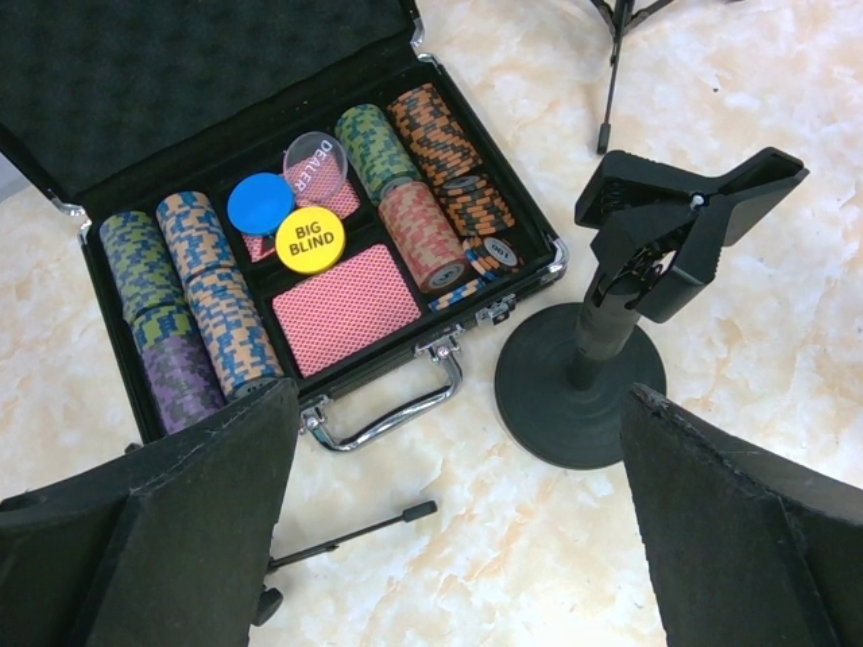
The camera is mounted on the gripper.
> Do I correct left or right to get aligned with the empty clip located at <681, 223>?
Confirmed: right.
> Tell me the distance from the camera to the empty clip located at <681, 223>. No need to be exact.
The camera is 7 inches from the empty clip located at <681, 223>.
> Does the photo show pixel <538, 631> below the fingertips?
Yes.
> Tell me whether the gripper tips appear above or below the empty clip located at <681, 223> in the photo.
In the photo, the gripper tips are below the empty clip located at <681, 223>.
